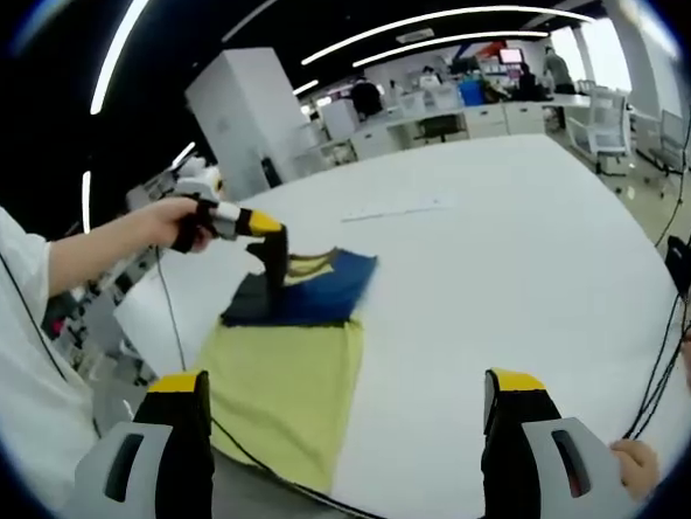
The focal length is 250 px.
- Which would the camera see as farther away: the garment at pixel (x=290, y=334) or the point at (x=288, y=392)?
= garment at pixel (x=290, y=334)
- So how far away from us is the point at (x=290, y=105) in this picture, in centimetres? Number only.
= 296.1
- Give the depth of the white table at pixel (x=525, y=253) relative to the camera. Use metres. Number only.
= 0.320
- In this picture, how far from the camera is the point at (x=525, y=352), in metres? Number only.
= 0.210
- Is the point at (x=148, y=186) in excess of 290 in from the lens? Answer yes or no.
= No
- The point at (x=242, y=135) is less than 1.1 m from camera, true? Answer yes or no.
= No
